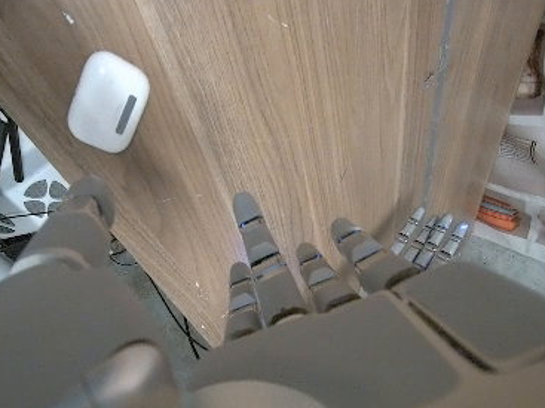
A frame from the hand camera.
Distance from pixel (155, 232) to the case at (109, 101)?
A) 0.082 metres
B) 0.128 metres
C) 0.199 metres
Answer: B
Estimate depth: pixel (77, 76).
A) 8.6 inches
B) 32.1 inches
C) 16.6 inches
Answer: A
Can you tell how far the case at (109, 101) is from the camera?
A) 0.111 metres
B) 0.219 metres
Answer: B
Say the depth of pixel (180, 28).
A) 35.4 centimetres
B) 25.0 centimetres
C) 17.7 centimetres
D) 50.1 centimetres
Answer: B
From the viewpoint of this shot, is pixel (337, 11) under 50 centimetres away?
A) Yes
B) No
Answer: A
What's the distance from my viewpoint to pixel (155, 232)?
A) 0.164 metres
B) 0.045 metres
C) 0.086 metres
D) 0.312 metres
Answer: D
